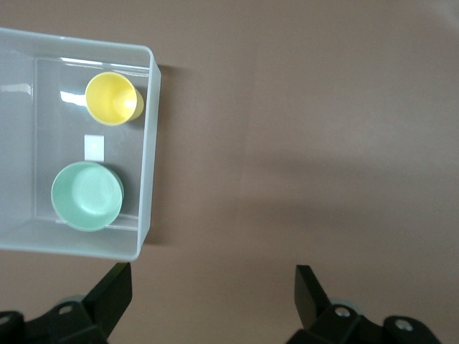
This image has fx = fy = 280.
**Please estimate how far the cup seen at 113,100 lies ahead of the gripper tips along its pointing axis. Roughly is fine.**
13in

